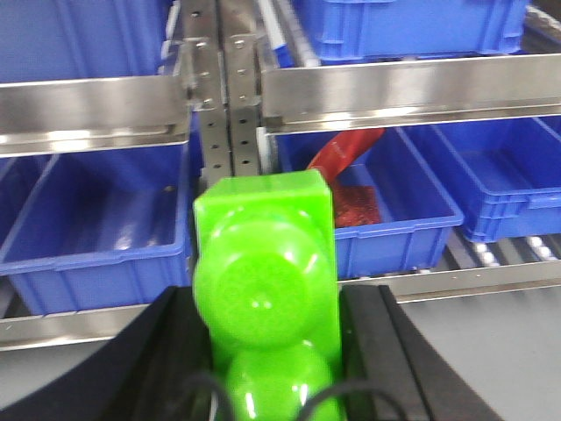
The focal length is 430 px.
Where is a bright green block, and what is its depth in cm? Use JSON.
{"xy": [266, 281], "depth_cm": 8.8}
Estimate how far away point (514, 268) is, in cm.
115.6
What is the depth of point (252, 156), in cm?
76.8
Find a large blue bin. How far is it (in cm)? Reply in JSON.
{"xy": [349, 31], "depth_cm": 65.1}
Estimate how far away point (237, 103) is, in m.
0.694
